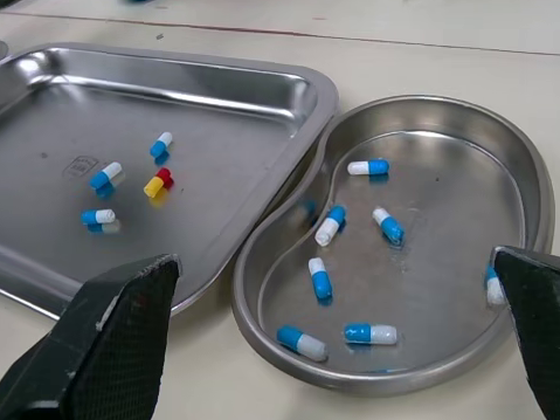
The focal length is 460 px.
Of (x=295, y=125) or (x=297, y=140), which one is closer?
(x=297, y=140)

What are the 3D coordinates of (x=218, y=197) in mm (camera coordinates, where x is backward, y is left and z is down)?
(-261, 35, -7)

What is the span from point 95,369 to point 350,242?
16.6 centimetres

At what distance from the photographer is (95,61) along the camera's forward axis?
15.18 inches

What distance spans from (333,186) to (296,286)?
0.066 metres

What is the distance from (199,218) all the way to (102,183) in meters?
0.077

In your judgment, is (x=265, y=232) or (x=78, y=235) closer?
(x=265, y=232)

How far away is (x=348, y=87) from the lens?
31.7 cm

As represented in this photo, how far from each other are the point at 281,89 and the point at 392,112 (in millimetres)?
81

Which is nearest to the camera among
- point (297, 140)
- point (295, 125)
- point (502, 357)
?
point (502, 357)

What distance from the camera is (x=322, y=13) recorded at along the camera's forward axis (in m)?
0.413

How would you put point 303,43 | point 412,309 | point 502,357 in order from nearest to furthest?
point 502,357 < point 412,309 < point 303,43

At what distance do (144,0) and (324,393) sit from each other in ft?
1.591

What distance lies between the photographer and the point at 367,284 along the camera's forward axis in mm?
199

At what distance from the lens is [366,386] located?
148 mm

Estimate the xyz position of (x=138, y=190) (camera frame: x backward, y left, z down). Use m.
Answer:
(-0.279, 0.085, -0.012)

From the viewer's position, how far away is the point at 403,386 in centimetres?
14.7

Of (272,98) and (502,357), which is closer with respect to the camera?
(502,357)

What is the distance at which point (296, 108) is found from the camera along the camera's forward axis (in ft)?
0.979

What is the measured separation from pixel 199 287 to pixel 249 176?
9.9 centimetres

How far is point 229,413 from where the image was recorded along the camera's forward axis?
0.164 metres

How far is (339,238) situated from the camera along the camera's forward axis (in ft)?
0.725

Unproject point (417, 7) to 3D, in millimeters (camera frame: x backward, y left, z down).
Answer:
(-389, -116, -171)
